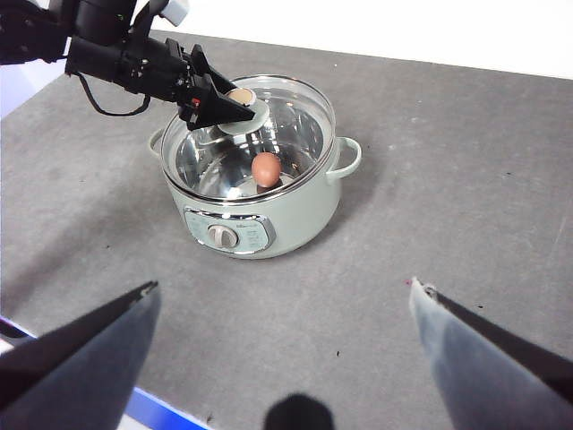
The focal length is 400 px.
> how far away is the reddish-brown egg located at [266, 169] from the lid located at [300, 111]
10 centimetres.
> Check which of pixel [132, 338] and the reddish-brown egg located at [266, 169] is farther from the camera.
The reddish-brown egg located at [266, 169].
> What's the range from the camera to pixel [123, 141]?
79 centimetres.
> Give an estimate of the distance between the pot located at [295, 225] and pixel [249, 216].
7 centimetres.
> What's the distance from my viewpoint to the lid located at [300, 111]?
59 centimetres.
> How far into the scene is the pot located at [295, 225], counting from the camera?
52 centimetres.
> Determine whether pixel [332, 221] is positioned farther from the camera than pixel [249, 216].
Yep.
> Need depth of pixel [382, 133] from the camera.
72 centimetres.
